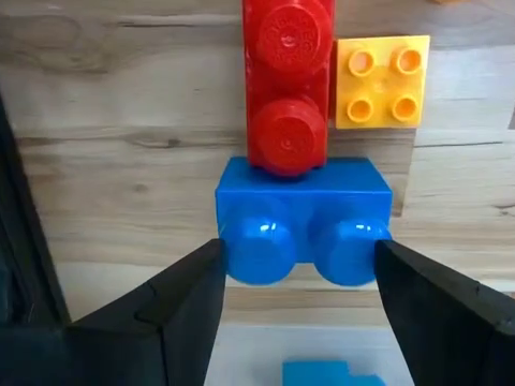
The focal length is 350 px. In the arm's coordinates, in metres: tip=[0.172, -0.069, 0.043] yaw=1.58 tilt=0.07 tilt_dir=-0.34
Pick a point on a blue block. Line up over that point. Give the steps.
Blue block: pixel (310, 219)
Spot straight below the gripper: (304, 245)
Offset right in the picture ≈ 0.002 m
Offset up in the picture ≈ 0.007 m
Picture right, in the arm's axes = (cos(yaw), sin(yaw)) = (cos(1.58), sin(1.58)) = (-0.009, 1.000)
Picture up, in the arm's axes = (-sin(yaw), cos(yaw)) = (-1.000, -0.009)
Move = offset right · picture right + offset up · picture up = 0.002 · (-0.009, 1.000) + 0.007 · (-1.000, -0.009) = (-0.007, 0.002) m
New position = tip + move = (0.172, -0.069) + (-0.007, 0.002) = (0.165, -0.067) m
Distance to move = √((-0.007)² + 0.002²) = 0.007 m
Lined up already (within 0.02 m)? 0.007 < 0.02, so yes
